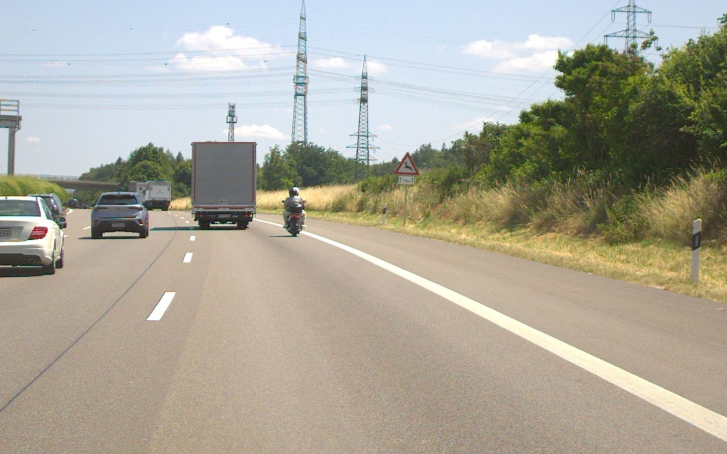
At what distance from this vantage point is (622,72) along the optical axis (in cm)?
6200

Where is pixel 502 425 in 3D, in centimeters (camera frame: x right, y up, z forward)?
(90, -128, 1212)

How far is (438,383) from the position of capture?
48.5 ft

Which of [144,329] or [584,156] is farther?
[584,156]

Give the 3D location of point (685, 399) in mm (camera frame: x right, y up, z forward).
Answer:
(2360, -1257, 13717)

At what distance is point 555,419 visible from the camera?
12557 mm

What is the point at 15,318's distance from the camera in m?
21.7

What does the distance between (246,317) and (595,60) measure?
4244 centimetres

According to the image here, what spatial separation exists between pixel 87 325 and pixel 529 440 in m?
10.2

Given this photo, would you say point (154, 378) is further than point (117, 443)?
Yes

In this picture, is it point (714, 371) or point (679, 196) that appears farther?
point (679, 196)

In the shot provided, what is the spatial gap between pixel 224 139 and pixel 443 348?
55.4 metres

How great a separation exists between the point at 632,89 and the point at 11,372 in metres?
44.1

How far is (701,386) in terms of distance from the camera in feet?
47.8

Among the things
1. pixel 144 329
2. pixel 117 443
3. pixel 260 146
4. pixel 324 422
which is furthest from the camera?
pixel 260 146

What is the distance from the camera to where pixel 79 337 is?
1891 centimetres

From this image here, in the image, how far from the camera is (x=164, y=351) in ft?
57.0

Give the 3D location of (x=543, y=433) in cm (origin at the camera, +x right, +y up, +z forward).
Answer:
(112, -128, 1160)

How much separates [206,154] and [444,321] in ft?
168

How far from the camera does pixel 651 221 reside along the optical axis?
44955mm

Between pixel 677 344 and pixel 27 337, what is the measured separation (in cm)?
655

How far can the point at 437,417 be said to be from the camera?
491 inches

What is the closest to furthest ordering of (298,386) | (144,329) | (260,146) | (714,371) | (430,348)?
(298,386) < (714,371) < (430,348) < (144,329) < (260,146)
